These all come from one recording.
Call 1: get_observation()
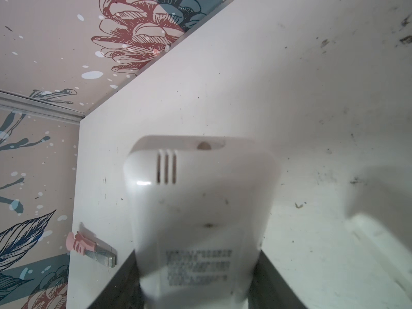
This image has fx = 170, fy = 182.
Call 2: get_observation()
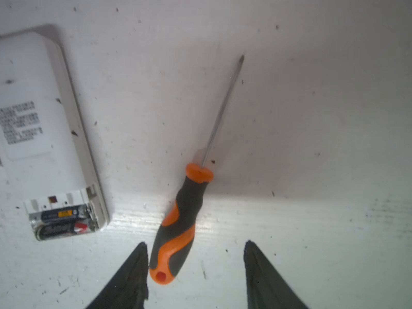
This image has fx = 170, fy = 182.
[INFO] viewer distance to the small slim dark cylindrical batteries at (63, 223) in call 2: 0.12 metres
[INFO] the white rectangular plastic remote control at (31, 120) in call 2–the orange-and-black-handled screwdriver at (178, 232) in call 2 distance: 0.11 metres
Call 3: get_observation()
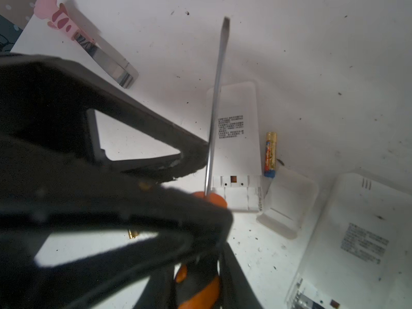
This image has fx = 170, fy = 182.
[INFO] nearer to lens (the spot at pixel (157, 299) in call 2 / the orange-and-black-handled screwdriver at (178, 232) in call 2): the orange-and-black-handled screwdriver at (178, 232) in call 2
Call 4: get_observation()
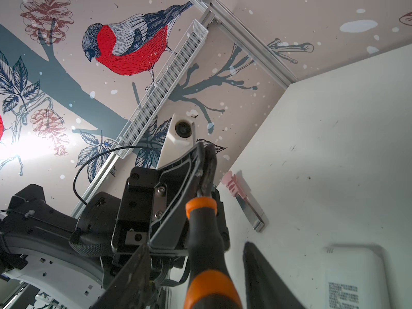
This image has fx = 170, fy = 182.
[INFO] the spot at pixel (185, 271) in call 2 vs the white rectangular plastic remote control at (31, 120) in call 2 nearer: the white rectangular plastic remote control at (31, 120) in call 2
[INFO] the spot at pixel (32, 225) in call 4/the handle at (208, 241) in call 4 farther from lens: the spot at pixel (32, 225) in call 4
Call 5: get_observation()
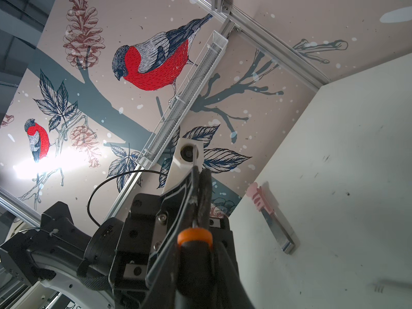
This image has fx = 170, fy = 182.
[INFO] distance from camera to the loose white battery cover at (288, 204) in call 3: 0.17 metres
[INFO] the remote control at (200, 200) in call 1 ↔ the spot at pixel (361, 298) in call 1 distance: 0.18 metres
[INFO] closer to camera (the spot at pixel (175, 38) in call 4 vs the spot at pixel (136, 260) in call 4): the spot at pixel (136, 260) in call 4
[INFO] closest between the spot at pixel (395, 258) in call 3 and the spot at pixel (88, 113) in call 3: the spot at pixel (88, 113) in call 3
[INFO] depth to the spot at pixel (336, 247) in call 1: 0.16 metres
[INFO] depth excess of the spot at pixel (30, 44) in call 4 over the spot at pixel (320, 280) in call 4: 0.33 metres
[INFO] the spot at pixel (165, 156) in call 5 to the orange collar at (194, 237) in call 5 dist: 0.59 metres
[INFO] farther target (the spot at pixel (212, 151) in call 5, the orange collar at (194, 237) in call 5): the spot at pixel (212, 151) in call 5
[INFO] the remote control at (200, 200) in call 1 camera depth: 0.06 metres
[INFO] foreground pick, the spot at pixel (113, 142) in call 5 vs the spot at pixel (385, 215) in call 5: the spot at pixel (385, 215) in call 5
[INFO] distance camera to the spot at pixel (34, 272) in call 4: 0.27 metres
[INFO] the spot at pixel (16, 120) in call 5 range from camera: 0.67 metres
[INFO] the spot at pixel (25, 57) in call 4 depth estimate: 0.55 metres
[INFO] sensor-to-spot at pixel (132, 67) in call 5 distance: 0.63 metres
